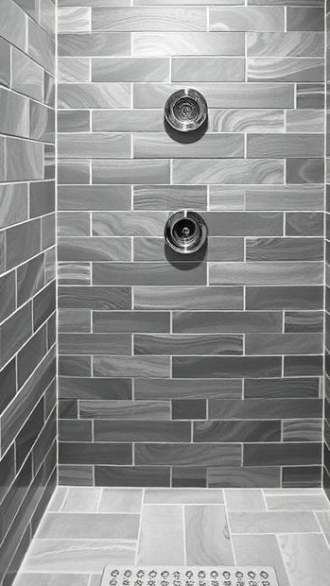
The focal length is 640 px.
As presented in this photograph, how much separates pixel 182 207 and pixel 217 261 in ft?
0.82

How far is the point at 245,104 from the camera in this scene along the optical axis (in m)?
2.39

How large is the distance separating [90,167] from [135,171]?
7.0 inches

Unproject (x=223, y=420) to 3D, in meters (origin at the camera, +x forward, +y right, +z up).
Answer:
(2.59, 0.23, -0.49)

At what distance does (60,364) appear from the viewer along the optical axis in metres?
2.59

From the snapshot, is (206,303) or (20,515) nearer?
(20,515)

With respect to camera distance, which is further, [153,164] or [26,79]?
[153,164]

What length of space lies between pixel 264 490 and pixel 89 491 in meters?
0.68

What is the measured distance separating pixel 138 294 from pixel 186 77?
2.80ft

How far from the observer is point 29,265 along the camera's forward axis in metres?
2.11

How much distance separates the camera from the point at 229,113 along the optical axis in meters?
2.40

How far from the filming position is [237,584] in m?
2.02

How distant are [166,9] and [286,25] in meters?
0.46

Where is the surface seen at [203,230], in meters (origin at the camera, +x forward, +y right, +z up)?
(2.45, 0.15, 0.24)

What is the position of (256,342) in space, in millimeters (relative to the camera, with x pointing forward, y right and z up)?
(2540, 359, -190)

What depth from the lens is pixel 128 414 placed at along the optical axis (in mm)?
2601

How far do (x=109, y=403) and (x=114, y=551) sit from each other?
22.3 inches

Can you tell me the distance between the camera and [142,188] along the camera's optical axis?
2.45m

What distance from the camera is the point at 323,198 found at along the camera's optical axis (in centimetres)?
245

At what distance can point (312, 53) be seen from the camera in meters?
2.36
